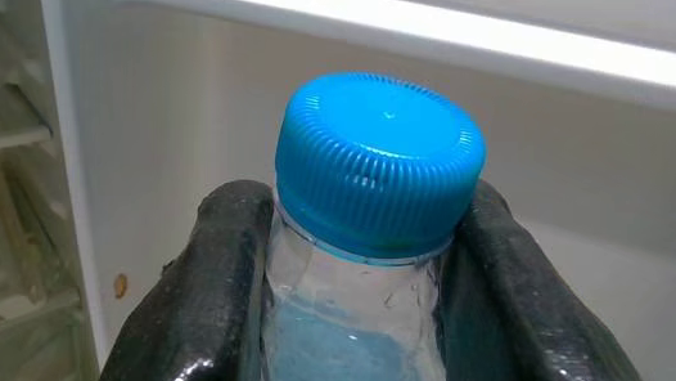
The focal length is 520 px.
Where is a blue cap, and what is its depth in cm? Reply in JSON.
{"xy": [378, 162], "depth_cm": 6.9}
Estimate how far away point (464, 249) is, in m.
0.077
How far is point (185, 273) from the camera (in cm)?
6.7
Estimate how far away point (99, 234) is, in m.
0.226
